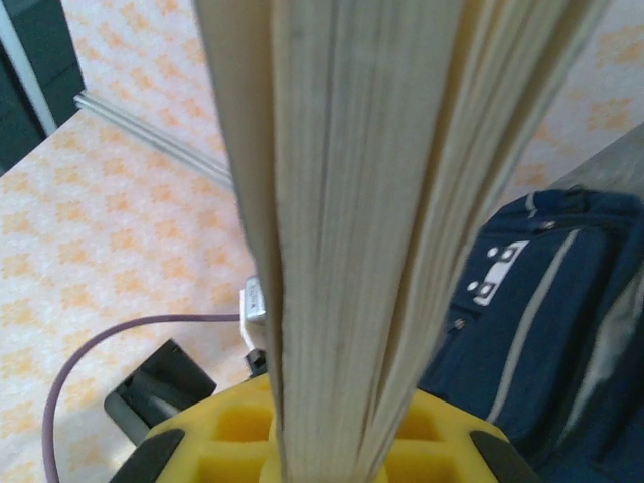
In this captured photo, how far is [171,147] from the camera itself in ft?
3.037

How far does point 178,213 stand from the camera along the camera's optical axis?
885 mm

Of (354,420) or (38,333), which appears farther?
(38,333)

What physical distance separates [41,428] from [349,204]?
0.836 meters

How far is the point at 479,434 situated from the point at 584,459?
309 millimetres

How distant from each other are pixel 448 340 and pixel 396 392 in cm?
54.3

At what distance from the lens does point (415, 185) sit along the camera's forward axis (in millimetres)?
48

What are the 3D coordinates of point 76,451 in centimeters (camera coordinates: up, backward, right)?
(-34.7, -63.5, -40.6)

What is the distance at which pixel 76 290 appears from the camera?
74.7 cm

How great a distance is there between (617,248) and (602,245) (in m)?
0.017

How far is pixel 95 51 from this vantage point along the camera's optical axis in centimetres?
81.5

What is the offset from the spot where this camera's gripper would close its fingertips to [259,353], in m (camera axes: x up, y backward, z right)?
(-0.054, -0.209, -0.052)

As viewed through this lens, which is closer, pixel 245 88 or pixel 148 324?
pixel 245 88

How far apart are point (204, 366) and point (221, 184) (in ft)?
1.393

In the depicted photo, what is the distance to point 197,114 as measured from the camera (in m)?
0.846

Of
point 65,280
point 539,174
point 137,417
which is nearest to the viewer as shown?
point 137,417

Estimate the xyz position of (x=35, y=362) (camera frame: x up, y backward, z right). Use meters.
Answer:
(-0.217, -0.680, -0.507)

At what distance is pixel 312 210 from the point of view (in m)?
0.048

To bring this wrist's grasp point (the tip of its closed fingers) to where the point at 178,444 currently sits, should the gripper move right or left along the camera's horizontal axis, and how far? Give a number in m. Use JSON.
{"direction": "left", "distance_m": 0.023}

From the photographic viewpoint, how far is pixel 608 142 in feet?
1.811

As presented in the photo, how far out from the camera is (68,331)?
71.6 centimetres

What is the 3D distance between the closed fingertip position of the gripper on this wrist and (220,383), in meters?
0.751

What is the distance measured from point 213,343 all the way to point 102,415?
0.223m

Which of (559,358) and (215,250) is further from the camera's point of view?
(215,250)

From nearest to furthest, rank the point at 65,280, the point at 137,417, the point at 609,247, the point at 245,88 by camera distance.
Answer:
1. the point at 245,88
2. the point at 137,417
3. the point at 609,247
4. the point at 65,280

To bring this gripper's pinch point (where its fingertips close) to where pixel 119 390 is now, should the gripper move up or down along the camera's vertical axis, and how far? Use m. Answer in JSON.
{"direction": "down", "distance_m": 0.083}

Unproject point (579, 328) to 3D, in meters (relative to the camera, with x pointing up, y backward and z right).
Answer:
(-0.079, -0.339, 0.220)
